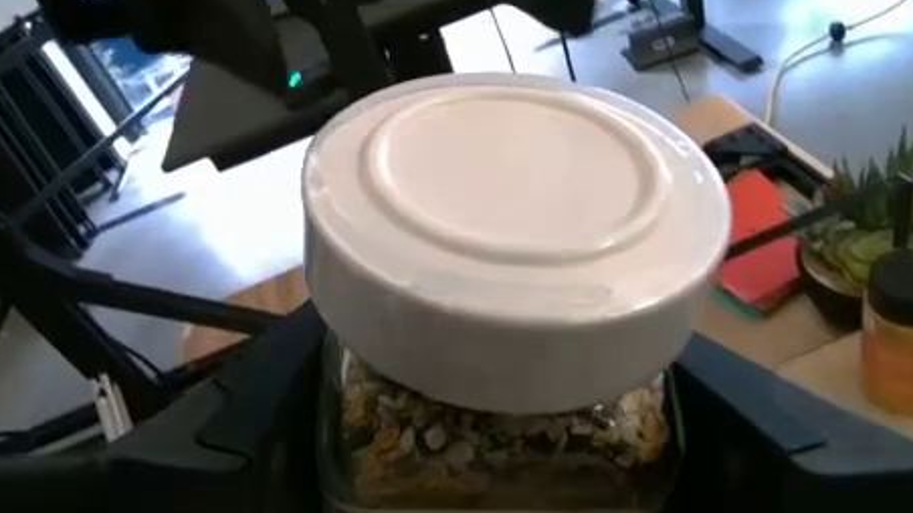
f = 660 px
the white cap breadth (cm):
4.1
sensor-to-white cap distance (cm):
6.4
